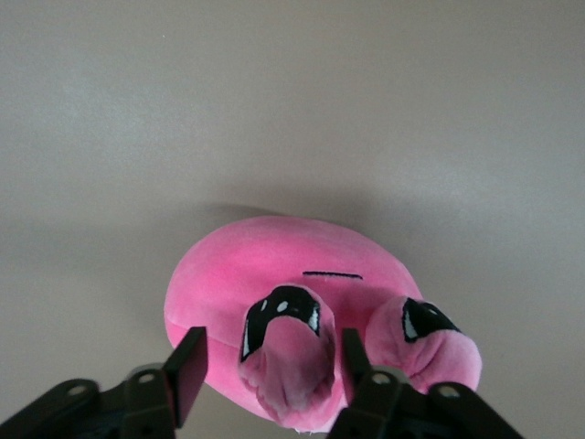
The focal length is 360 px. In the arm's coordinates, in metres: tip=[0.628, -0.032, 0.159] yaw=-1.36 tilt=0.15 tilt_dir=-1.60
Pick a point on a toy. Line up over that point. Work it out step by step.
Toy: at (239, 290)
Going straight down, the gripper lands at: (273, 357)
Gap right in the image ≈ -0.015 m
Gap up in the image ≈ 0.020 m
Image right, in the arm's axes = (cos(yaw), sin(yaw)) = (cos(-1.36), sin(-1.36)) = (0.209, -0.978)
Image up, in the arm's axes = (-sin(yaw), cos(yaw)) = (0.978, 0.209)
Move = gap right × image right + gap up × image up = -0.015 × (0.209, -0.978) + 0.020 × (0.978, 0.209) = (0.016, 0.019) m
Goal = tip + move = (0.628, -0.032) + (0.016, 0.019) = (0.644, -0.013) m
Distance to move = √(0.016² + 0.019²) = 0.025 m
Lined up before the move (within 0.02 m)? 0.025 ≥ 0.02, so no
